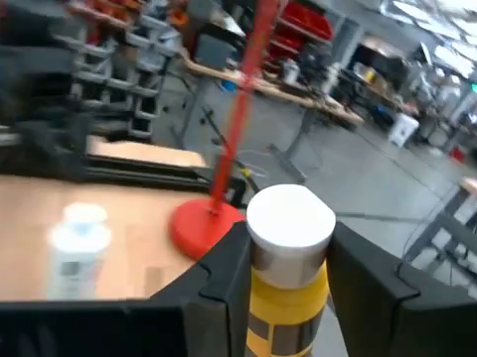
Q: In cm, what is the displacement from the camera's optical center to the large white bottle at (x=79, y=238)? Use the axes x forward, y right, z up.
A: (31.2, -17.1, -5.8)
